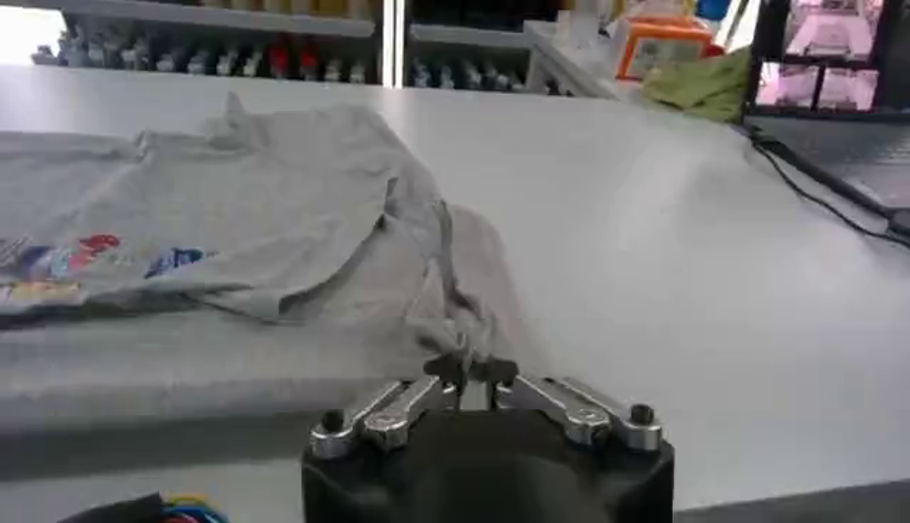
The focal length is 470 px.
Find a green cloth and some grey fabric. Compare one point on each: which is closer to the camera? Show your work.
Green cloth: at (700, 85), depth ≈ 70.1 cm
Grey fabric: at (317, 304), depth ≈ 29.4 cm
Comparison: 29.4 < 70.1
Closer: grey fabric
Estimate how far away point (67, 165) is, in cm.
39.6
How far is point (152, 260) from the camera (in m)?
0.311
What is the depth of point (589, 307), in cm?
33.2
